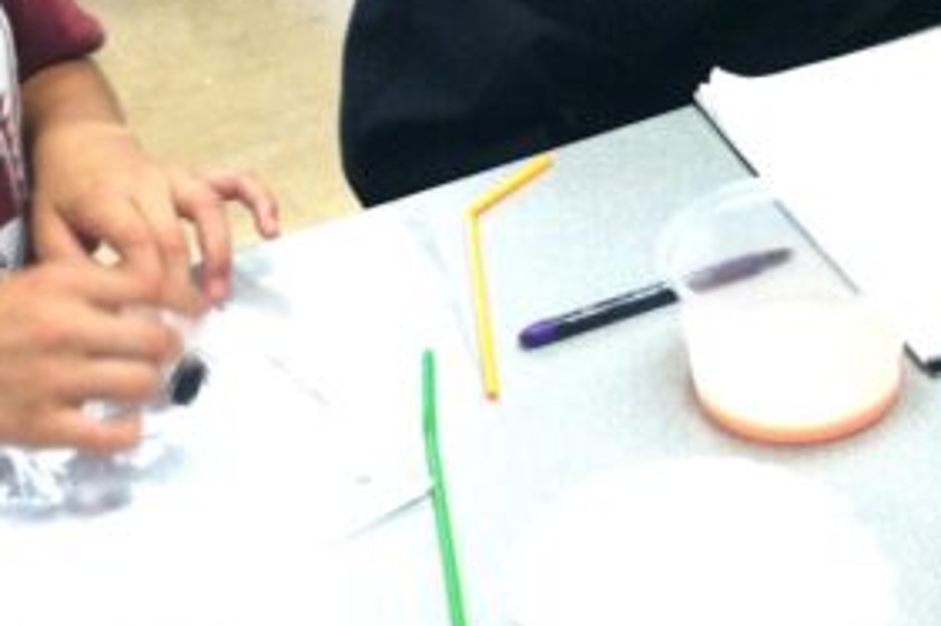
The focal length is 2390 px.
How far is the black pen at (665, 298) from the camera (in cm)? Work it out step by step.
Edge pixels: (517, 344), (791, 251)
Physical size parallel to the image plane: about 12.2 cm
Size in the image = sqrt((791 - 517)^2 + (344 - 251)^2) = 289 px
Depth = focal length * physical size / size in the image = 2390 * 12.2 / 289 = 100.9 cm
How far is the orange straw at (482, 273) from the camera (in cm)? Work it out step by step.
Edge pixels: (534, 160), (484, 399)
Physical size parallel to the image plane: about 10.9 cm
Size in the image = sqrt((534 - 484)^2 + (399 - 160)^2) = 244 px
Depth = focal length * physical size / size in the image = 2390 * 10.9 / 244 = 106.8 cm
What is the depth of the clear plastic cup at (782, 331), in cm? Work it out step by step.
Edge pixels: (666, 226), (860, 434)
Physical size parallel to the image plane: about 11.7 cm
Size in the image = sqrt((860 - 666)^2 + (434 - 226)^2) = 284 px
Depth = focal length * physical size / size in the image = 2390 * 11.7 / 284 = 98.5 cm
